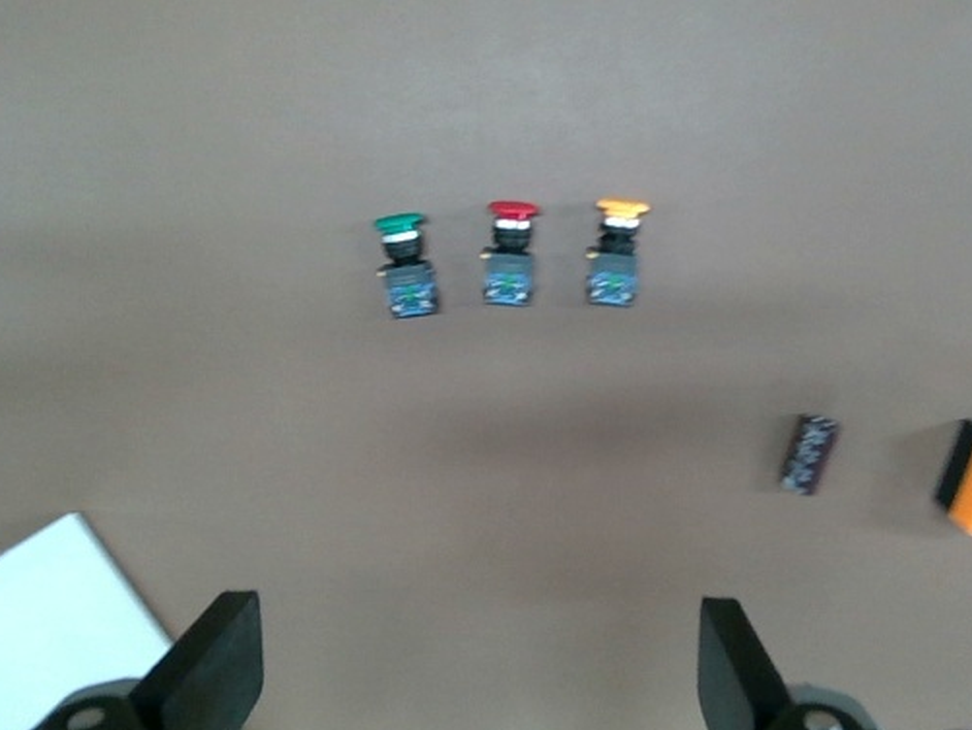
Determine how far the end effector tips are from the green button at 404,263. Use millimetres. 449 millimetres
